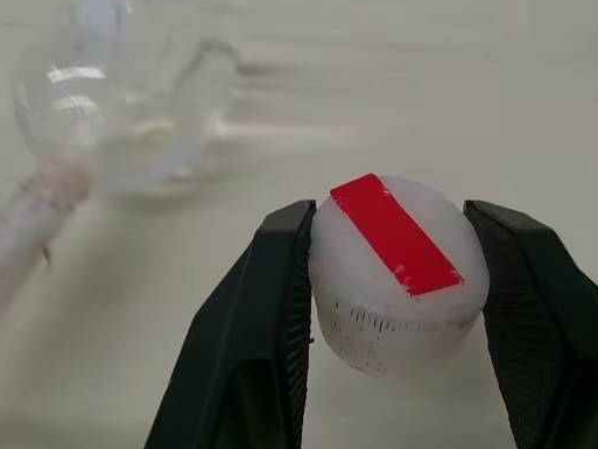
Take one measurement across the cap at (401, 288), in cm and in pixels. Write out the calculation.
Real span ≈ 3.6 cm
Opposite edges: (381, 178), (416, 369)
Span in pixels = √((416 - 381)² + (369 - 178)²) = 194 px
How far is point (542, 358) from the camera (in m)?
0.064
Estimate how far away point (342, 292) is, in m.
0.077
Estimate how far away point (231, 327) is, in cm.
6.2
